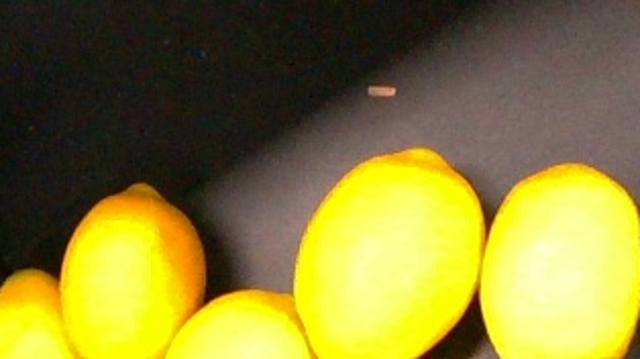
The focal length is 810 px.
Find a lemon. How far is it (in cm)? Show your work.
Pixel: (388, 268)
Edges: (310, 340), (468, 181)
Apparent span = √((468 − 310)² + (340 − 181)²) = 224 px
Real span ≈ 7.9 cm
Depth = focal length × real span ÷ apparent span = 810 × 7.9 ÷ 224 = 28.6 cm
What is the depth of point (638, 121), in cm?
29.3
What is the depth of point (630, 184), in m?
0.289
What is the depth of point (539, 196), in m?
0.265
